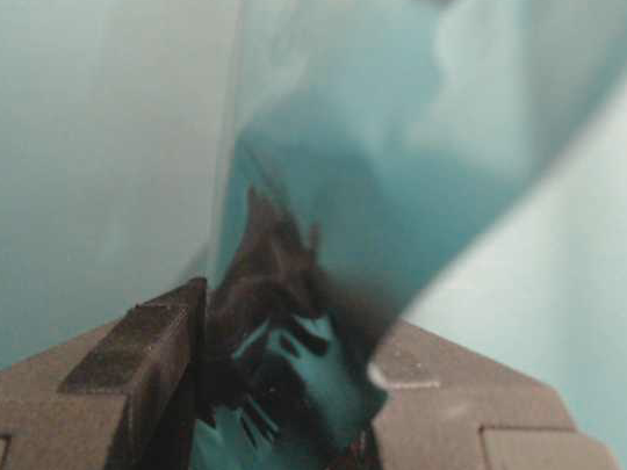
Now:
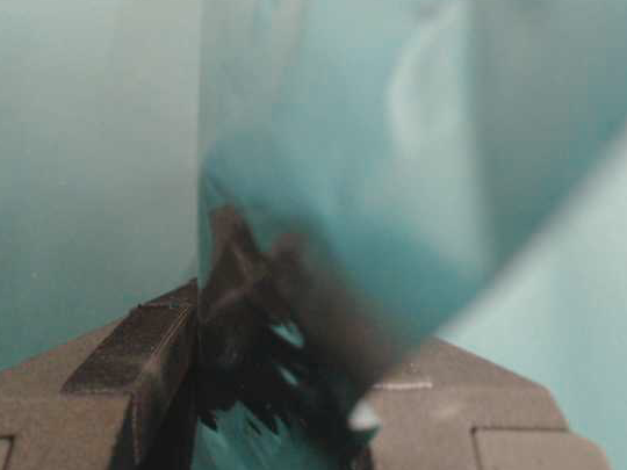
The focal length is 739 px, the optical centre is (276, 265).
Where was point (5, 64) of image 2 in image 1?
[56, 54]
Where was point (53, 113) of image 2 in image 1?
[100, 105]
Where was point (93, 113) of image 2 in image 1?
[137, 109]
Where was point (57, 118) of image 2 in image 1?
[103, 110]
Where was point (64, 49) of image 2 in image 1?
[114, 48]
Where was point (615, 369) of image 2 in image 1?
[611, 398]
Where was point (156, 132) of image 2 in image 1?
[196, 134]
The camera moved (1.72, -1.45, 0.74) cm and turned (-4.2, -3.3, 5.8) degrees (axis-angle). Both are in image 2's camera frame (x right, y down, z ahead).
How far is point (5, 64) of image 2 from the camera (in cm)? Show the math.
Match in image 1: (56, 54)
Lens distortion: small
Without the rotation = (56, 54) rotated by (4.2, 3.3, -5.8) degrees = (74, 20)
Shift in x = 74 − 5 = 69 px
Pixels from centre = 74 − 276 = -202 px
Depth = (focal length × move right − pixels from centre × move ahead) / shift = (739 × 1.72 − (-202) × 0.74) / 69 = (1271.08 − (-149.48)) / 69 = 1420.56 / 69 = 20.6 cm
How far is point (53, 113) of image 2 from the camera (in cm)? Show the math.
Match in image 1: (100, 105)
Lens distortion: small
Without the rotation = (100, 105) rotated by (4.2, 3.3, -5.8) degrees = (124, 66)
Shift in x = 124 − 53 = 71 px
Pixels from centre = 124 − 276 = -152 px
Depth = (focal length × move right − pixels from centre × move ahead) / shift = (739 × 1.72 − (-152) × 0.74) / 71 = (1271.08 − (-112.48)) / 71 = 1383.56 / 71 = 19.5 cm
